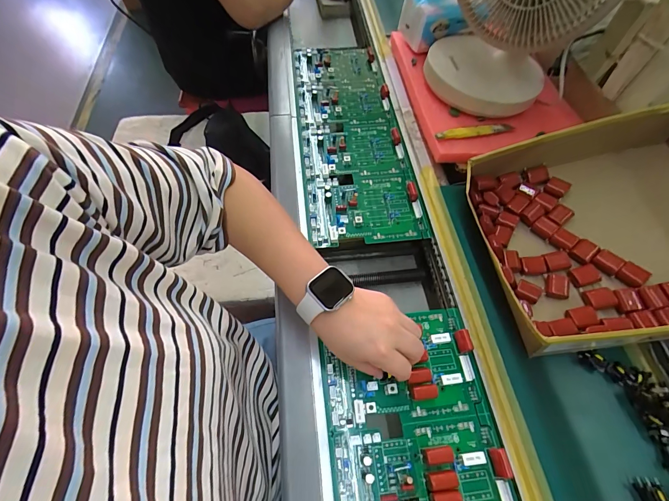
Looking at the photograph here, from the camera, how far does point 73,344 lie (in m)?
0.186

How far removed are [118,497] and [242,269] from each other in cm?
50.5

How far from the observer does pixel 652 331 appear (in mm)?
307

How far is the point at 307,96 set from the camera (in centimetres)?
61.1

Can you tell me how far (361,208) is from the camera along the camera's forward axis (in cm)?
48.8

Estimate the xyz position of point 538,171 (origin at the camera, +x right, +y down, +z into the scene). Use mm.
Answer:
(288, -111, 465)

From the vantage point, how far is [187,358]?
248 millimetres

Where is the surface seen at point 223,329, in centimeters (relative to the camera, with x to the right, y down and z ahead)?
(-11.0, 7.8, 32.5)

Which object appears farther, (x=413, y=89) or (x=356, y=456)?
(x=413, y=89)

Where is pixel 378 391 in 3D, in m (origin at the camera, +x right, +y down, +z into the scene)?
(0.048, 0.157, 0.366)

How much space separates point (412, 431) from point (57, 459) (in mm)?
299

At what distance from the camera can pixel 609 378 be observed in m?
0.374

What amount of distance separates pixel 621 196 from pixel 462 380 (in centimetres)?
39.9

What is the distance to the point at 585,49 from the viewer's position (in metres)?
0.726

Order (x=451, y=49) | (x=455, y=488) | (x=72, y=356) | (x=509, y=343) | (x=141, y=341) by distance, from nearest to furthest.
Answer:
(x=72, y=356), (x=141, y=341), (x=455, y=488), (x=509, y=343), (x=451, y=49)

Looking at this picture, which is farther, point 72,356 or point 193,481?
point 193,481

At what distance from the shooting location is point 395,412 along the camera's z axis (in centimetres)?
35.7

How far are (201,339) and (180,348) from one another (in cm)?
2.6

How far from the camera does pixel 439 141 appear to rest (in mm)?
501

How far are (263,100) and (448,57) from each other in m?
0.467

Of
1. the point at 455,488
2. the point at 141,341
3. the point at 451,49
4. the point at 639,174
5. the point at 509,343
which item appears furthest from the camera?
the point at 451,49

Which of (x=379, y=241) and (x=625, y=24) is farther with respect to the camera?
(x=625, y=24)

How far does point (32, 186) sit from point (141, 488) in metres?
0.191
